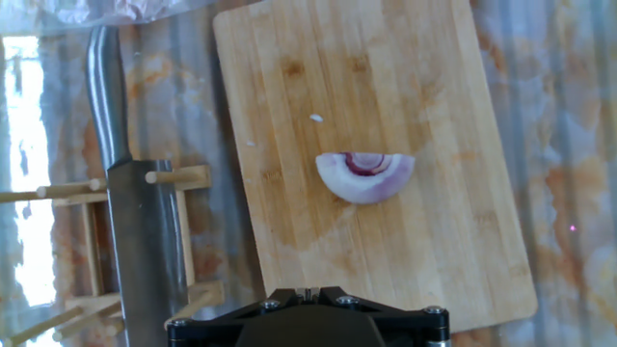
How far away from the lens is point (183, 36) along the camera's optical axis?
441 millimetres

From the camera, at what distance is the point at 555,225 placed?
15.84 inches

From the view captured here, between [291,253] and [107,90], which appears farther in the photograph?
[291,253]

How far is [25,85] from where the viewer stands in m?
0.457

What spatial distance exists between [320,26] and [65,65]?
269mm

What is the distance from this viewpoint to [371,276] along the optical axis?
40.1 centimetres

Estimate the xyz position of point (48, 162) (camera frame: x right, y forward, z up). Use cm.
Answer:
(-27.3, 45.2, 1.8)

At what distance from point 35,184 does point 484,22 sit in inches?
18.78

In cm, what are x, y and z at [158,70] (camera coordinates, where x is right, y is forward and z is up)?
(-15.6, 44.3, 11.1)

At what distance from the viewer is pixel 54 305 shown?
17.65 inches

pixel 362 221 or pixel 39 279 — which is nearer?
pixel 362 221

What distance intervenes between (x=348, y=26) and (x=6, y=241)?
41.3cm

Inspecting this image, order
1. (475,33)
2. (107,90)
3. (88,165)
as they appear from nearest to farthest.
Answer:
(107,90) → (475,33) → (88,165)

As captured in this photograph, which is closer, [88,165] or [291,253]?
[291,253]

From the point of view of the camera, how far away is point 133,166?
367 millimetres

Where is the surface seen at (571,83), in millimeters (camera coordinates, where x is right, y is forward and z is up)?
(239, 404, 89)

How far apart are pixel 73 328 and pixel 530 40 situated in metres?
0.477

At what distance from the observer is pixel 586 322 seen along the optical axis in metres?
0.398

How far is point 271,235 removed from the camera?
16.19 inches

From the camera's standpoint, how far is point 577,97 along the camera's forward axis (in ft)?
1.322

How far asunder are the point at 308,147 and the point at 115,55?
181mm

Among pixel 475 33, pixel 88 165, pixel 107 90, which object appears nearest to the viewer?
pixel 107 90

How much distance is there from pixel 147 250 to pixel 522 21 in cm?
40.2
